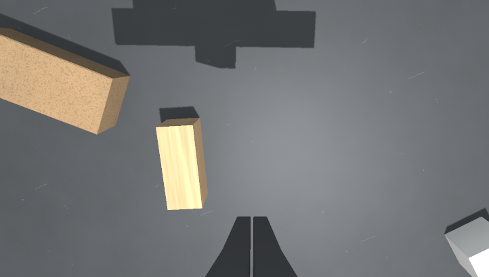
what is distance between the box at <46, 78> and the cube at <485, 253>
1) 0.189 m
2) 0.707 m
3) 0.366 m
3

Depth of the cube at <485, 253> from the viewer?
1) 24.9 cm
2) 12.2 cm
1

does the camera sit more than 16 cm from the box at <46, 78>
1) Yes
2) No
1

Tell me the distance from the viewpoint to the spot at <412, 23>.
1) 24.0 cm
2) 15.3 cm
1

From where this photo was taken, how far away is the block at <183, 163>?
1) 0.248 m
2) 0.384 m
1

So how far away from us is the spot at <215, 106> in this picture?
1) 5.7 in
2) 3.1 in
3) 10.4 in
3

